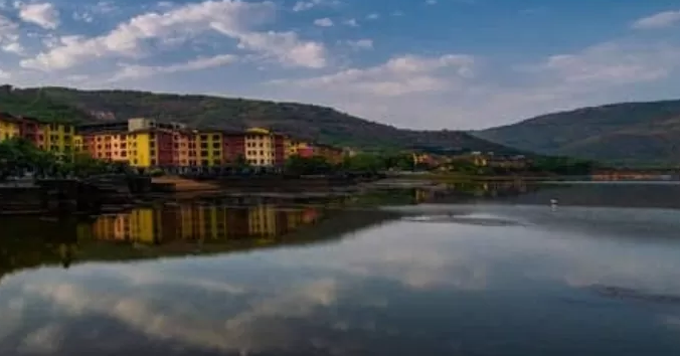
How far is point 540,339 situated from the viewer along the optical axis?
18101mm

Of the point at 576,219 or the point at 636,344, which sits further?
the point at 576,219

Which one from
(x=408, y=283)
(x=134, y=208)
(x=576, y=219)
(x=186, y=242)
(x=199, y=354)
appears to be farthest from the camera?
(x=134, y=208)

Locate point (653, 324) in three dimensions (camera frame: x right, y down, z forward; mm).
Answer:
(9469, 4443, 20039)

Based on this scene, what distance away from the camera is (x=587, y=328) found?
63.8ft

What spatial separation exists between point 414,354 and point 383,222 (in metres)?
35.8

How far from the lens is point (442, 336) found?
18.2 m

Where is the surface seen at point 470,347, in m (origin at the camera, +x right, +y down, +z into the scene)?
(3.44, 4.53, 17.17)

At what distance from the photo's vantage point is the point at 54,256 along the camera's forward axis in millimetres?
32826

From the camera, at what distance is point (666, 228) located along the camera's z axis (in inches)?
1865

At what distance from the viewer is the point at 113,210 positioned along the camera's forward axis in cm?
6451

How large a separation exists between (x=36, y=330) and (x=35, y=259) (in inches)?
597

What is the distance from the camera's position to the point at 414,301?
2283 centimetres

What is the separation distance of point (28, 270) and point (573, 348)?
2401 cm

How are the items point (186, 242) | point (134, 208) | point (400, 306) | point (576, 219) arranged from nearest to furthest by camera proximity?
point (400, 306)
point (186, 242)
point (576, 219)
point (134, 208)

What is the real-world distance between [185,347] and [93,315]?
531 centimetres

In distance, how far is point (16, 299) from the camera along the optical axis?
22.5 m

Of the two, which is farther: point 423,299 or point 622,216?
point 622,216

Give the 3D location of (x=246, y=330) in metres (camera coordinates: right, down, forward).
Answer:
(-2.80, 4.54, 18.51)

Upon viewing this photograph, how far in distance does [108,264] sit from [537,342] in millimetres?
21314

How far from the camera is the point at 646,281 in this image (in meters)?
27.3

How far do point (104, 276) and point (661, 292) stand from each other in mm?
22955
